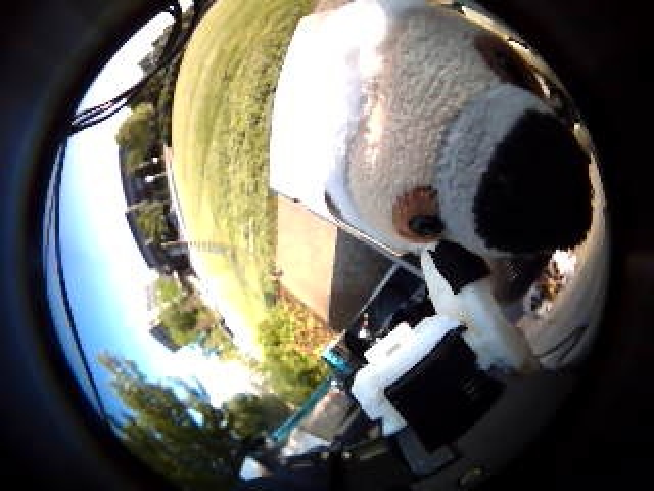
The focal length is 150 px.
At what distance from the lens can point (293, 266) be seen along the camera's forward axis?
167.5cm

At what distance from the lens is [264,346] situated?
163.2 cm

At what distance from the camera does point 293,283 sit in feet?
6.024
